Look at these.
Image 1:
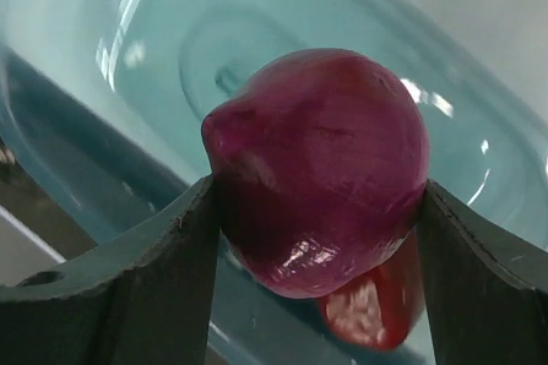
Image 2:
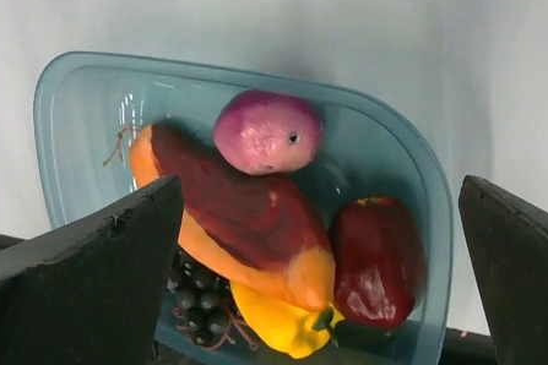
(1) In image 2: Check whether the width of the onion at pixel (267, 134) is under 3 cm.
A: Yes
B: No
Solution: B
